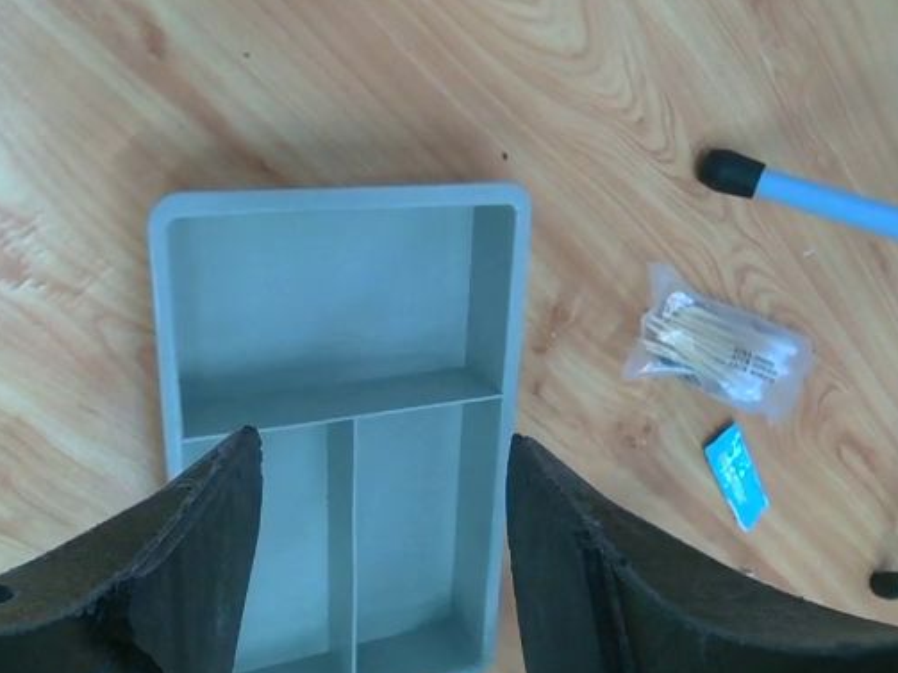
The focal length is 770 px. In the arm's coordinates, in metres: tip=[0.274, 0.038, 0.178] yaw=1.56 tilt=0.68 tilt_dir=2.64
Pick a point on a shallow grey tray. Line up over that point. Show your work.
Shallow grey tray: at (340, 291)
Spot straight below the gripper: (224, 279)
Gap right in the image ~ 0.047 m
Gap up in the image ~ -0.007 m
Image right, in the arm's axes = (cos(yaw), sin(yaw)) = (cos(1.56), sin(1.56)) = (0.011, 1.000)
Image up, in the arm's axes = (-sin(yaw), cos(yaw)) = (-1.000, 0.011)
Move = gap right * image right + gap up * image up = 0.047 * (0.011, 1.000) + (-0.007) * (-1.000, 0.011) = (0.008, 0.047) m
Goal = tip + move = (0.274, 0.038) + (0.008, 0.047) = (0.282, 0.085) m
Distance to move = sqrt(0.008**2 + 0.047**2) = 0.048 m
Lined up to begin with (within 0.02 m)? 0.048 >= 0.02, so no
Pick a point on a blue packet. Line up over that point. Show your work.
Blue packet: at (734, 470)
Spot straight below the gripper: (224, 279)
Gap right in the image ~ 0.284 m
Gap up in the image ~ -0.127 m
Image right, in the arm's axes = (cos(yaw), sin(yaw)) = (cos(1.56), sin(1.56)) = (0.011, 1.000)
Image up, in the arm's axes = (-sin(yaw), cos(yaw)) = (-1.000, 0.011)
Move = gap right * image right + gap up * image up = 0.284 * (0.011, 1.000) + (-0.127) * (-1.000, 0.011) = (0.130, 0.283) m
Goal = tip + move = (0.274, 0.038) + (0.130, 0.283) = (0.404, 0.321) m
Distance to move = sqrt(0.130**2 + 0.283**2) = 0.311 m
Lined up to begin with (within 0.02 m)? 0.311 >= 0.02, so no
